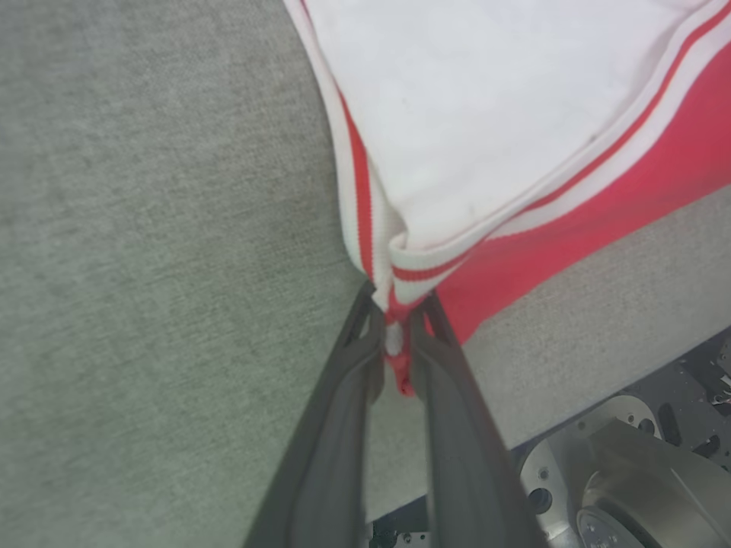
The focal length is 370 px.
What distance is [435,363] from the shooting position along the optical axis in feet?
0.25

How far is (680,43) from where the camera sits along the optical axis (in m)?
0.11

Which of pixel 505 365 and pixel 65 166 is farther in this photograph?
pixel 505 365

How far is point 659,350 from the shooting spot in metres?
0.14

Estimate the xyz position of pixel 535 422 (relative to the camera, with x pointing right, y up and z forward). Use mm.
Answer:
(64, -57, 134)

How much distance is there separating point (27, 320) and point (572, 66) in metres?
0.18

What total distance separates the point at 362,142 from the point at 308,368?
70 mm

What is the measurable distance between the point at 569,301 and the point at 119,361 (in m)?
0.14

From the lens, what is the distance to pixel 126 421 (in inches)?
4.41

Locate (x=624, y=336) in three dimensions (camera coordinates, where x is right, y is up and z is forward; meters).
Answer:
(0.102, -0.025, 0.134)

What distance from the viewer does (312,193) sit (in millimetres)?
110

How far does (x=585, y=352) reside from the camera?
0.434 ft

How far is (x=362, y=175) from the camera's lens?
10.7 cm

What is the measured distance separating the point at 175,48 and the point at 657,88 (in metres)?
0.15

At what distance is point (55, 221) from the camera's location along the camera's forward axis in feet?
0.34

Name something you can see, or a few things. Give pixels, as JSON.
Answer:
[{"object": "striped sleeve cuff", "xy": [394, 293]}]
